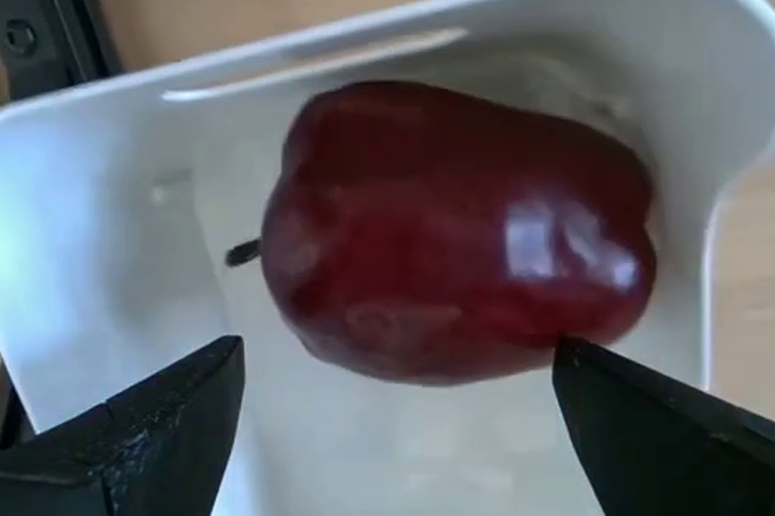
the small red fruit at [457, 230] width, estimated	73 millimeters
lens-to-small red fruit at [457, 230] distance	93 millimeters
